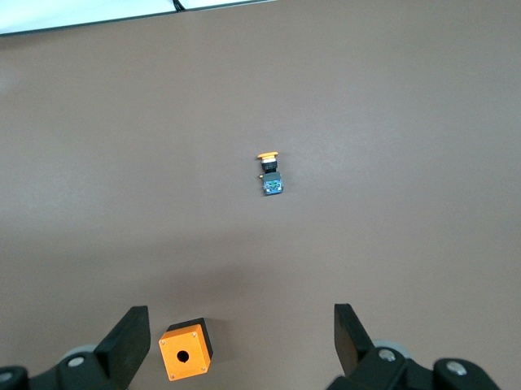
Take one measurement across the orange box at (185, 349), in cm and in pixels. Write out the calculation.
Physical span ≈ 8.6 cm
Edge pixels: (162, 355), (210, 343)
Span in the image = √((210 - 162)² + (355 - 343)²) = 49 px
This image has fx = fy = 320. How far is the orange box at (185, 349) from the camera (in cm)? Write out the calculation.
Depth = focal length · physical span / span in the image = 320 · 8.6 / 49 = 56.2 cm
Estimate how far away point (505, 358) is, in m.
0.606
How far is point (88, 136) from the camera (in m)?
0.615
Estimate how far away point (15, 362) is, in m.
0.630
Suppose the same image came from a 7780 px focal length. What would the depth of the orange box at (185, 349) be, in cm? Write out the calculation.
Depth = focal length · physical span / span in the image = 7780 · 8.6 / 49 = 1365.5 cm
